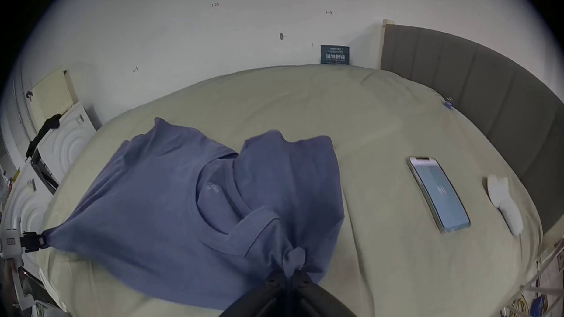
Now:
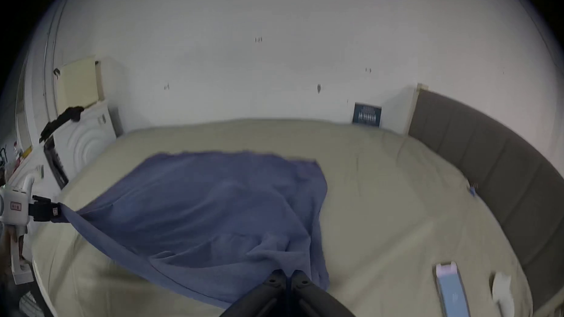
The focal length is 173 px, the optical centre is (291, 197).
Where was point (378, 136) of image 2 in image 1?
[346, 69]
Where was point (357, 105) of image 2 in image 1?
[323, 46]
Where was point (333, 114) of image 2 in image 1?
[300, 58]
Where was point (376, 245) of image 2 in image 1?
[334, 136]
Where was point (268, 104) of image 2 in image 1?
[234, 60]
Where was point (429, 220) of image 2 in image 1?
[396, 120]
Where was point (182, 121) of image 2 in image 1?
[156, 97]
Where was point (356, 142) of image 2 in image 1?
[321, 74]
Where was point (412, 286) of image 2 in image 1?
[381, 169]
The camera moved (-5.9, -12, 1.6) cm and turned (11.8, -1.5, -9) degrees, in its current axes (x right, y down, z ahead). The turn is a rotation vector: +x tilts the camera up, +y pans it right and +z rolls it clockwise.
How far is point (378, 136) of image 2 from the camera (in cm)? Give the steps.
Same point in image 1: (346, 69)
Lens distortion: too large to triangulate
Depth by eye ≈ 72.4 cm
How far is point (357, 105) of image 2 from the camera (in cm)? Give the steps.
Same point in image 1: (323, 46)
Lens distortion: too large to triangulate
Depth by eye ≈ 86.8 cm
